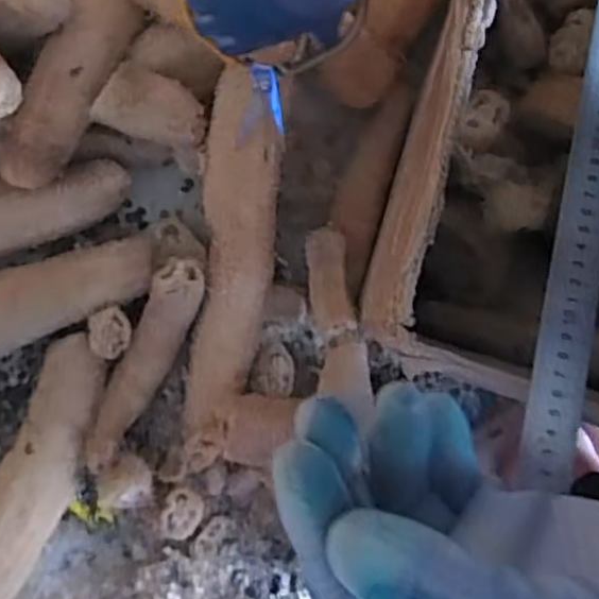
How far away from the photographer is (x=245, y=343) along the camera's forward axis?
2.214 feet

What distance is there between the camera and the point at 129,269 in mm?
661

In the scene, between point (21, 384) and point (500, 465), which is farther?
point (21, 384)

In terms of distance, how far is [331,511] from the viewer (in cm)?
21.9

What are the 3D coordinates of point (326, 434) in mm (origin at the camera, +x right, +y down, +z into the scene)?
(8, 36, 225)

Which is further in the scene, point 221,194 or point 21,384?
point 21,384

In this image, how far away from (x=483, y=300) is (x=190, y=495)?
304 millimetres

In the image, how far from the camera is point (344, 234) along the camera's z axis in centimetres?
68.1

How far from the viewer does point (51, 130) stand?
60.4 cm

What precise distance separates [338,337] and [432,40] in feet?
0.981

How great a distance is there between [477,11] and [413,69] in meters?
0.269

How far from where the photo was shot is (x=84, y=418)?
68.0 cm

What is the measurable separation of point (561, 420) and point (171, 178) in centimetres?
45.9

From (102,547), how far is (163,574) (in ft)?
0.249

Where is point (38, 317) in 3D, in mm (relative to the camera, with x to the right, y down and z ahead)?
(-236, 8, 662)

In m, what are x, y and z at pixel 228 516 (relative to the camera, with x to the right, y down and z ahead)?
(-0.063, 0.179, 0.691)

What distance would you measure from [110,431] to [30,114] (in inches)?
11.49

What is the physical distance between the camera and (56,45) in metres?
0.595

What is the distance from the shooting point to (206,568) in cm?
69.1

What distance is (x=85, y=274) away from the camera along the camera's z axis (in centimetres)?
66.2
